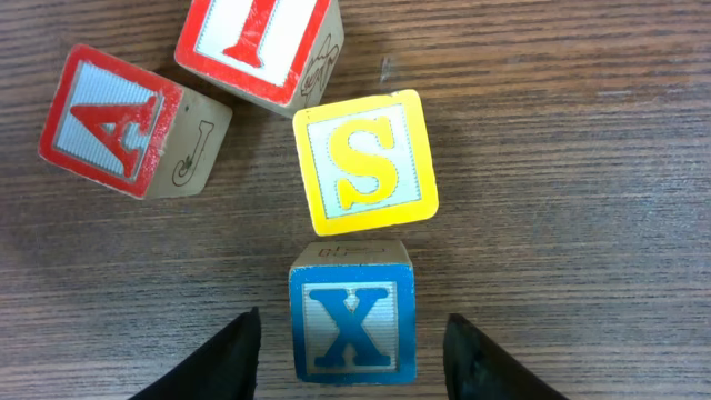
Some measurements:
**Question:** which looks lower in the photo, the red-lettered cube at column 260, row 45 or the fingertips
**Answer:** the fingertips

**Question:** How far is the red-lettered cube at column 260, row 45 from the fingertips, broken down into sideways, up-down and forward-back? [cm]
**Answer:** left by 2.1 cm, up by 6.9 cm, forward by 1.7 cm

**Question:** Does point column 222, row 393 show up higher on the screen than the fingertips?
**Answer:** no

